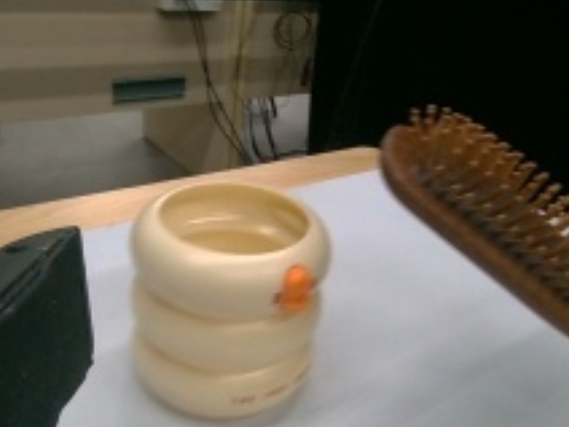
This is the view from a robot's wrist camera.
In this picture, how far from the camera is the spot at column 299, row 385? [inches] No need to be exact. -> Close to 13 in.
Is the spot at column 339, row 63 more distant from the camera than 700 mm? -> Yes
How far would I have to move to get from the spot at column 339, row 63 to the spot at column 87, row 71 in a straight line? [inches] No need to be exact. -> I'd say 25 in.
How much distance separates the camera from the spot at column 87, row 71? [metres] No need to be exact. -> It's roughly 1.46 m from the lens.
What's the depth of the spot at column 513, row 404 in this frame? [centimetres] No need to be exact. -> 34 cm or so.
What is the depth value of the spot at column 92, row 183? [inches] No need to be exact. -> The camera is 73 in from the spot at column 92, row 183.
